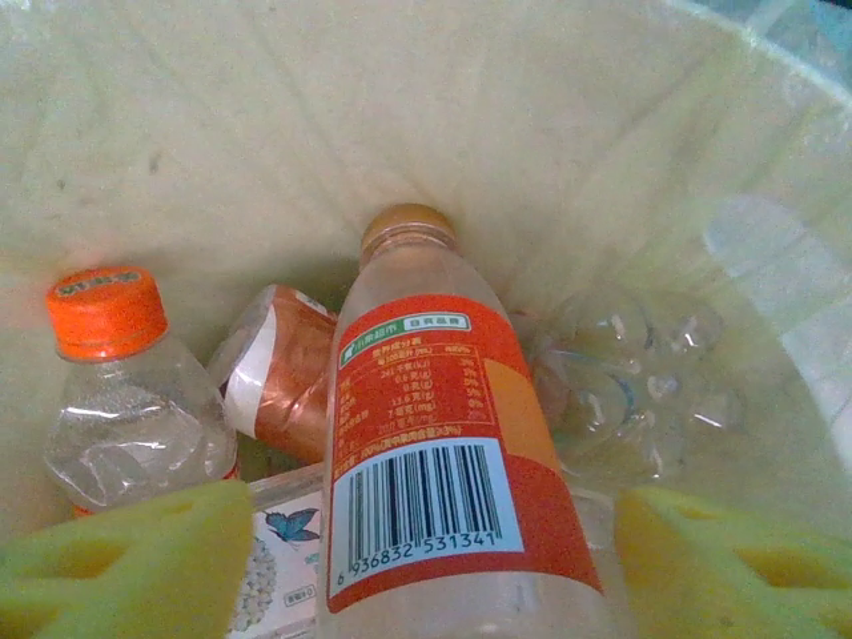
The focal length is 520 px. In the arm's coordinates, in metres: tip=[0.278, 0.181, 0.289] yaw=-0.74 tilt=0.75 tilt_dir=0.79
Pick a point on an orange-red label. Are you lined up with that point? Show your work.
Orange-red label: pixel (439, 438)
Going straight down, the gripper lands at: (432, 509)
Gap right in the image ≈ 0.002 m
Gap up in the image ≈ 0.013 m
Image right, in the arm's axes = (cos(yaw), sin(yaw)) = (cos(-0.74), sin(-0.74)) = (0.738, -0.674)
Image up, in the arm's axes = (-sin(yaw), cos(yaw)) = (0.674, 0.738)
Move = gap right · image right + gap up · image up = 0.002 · (0.738, -0.674) + 0.013 · (0.674, 0.738) = (0.010, 0.008) m
Goal = tip + move = (0.278, 0.181) + (0.010, 0.008) = (0.288, 0.189) m
Distance to move = √(0.010² + 0.008²) = 0.013 m
Lined up (within 0.02 m)? 0.013 < 0.02, so yes
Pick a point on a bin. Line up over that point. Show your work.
Bin: pixel (400, 120)
Going straight down, the gripper lands at: (432, 509)
Gap right in the image ≈ -0.009 m
Gap up in the image ≈ 0.108 m
Image right, in the arm's axes = (cos(yaw), sin(yaw)) = (cos(-0.74), sin(-0.74)) = (0.738, -0.674)
Image up, in the arm's axes = (-sin(yaw), cos(yaw)) = (0.674, 0.738)
Move = gap right · image right + gap up · image up = -0.009 · (0.738, -0.674) + 0.108 · (0.674, 0.738) = (0.066, 0.086) m
Goal = tip + move = (0.278, 0.181) + (0.066, 0.086) = (0.344, 0.267) m
Distance to move = √(0.066² + 0.086²) = 0.108 m
Lined up already (within 0.02 m)? 0.108 ≥ 0.02, so no
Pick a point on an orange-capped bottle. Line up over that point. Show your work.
Orange-capped bottle: pixel (120, 400)
Going straight down, the gripper lands at: (432, 509)
Gap right in the image ≈ -0.094 m
Gap up in the image ≈ 0.026 m
Image right, in the arm's axes = (cos(yaw), sin(yaw)) = (cos(-0.74), sin(-0.74)) = (0.738, -0.674)
Image up, in the arm's axes = (-sin(yaw), cos(yaw)) = (0.674, 0.738)
Move = gap right · image right + gap up · image up = -0.094 · (0.738, -0.674) + 0.026 · (0.674, 0.738) = (-0.052, 0.083) m
Goal = tip + move = (0.278, 0.181) + (-0.052, 0.083) = (0.226, 0.264) m
Distance to move = √((-0.052)² + 0.083²) = 0.098 m
Lined up already (within 0.02 m)? 0.098 ≥ 0.02, so no
